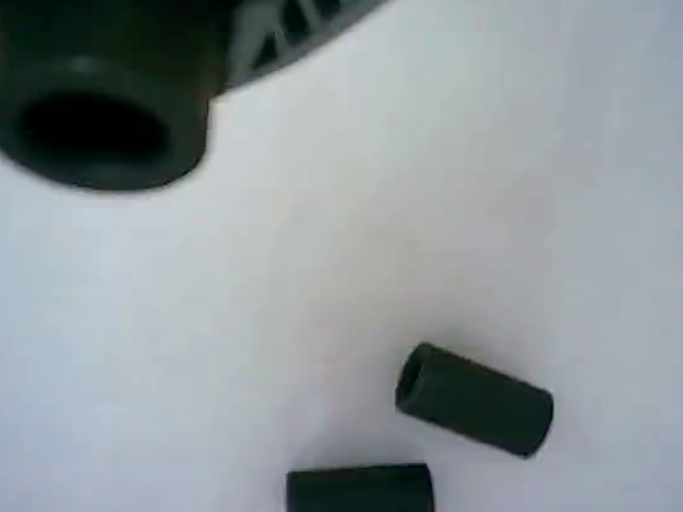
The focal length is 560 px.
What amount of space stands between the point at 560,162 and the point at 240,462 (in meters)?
0.236

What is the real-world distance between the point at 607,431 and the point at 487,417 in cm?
8.4

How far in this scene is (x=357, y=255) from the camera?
0.998ft

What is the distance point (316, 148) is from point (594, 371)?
0.189 meters

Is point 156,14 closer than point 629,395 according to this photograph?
Yes

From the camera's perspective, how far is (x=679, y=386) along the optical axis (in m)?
0.292

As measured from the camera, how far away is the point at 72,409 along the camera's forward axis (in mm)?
283

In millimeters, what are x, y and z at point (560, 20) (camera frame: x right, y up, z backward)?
(133, 143, -340)

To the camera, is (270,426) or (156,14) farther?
(270,426)

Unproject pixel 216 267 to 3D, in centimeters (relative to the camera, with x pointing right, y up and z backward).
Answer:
(-6.8, -0.6, -30.1)

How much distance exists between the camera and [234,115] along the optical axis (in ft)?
1.054

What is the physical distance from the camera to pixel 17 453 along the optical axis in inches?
10.88

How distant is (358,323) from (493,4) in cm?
21.3

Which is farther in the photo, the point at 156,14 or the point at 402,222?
the point at 402,222

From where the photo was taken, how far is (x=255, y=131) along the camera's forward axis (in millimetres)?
320

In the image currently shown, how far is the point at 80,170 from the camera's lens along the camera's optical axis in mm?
73

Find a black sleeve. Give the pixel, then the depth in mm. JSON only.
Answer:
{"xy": [475, 401], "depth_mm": 243}

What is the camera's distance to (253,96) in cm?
32.4
